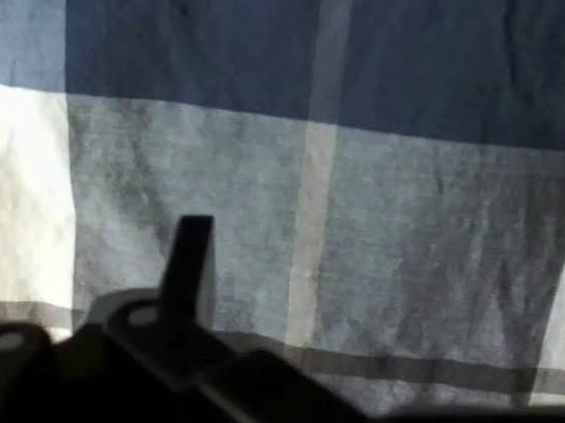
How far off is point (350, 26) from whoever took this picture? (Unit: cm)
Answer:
20.8 cm.
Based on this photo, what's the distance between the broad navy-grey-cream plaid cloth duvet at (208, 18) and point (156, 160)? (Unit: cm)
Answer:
4.7 cm.
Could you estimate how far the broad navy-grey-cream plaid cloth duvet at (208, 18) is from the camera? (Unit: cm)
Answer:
20.9 cm.
